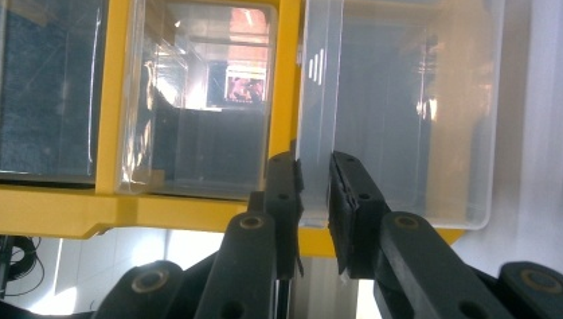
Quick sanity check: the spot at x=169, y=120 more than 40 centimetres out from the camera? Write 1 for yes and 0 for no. 0
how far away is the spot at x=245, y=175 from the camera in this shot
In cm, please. 16.9 centimetres
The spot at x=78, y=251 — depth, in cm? 173.9 centimetres
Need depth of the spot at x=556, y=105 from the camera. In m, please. 0.118 metres
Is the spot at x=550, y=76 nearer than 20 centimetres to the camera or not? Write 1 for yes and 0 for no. 1
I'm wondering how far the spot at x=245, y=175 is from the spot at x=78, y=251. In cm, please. 205.0 centimetres
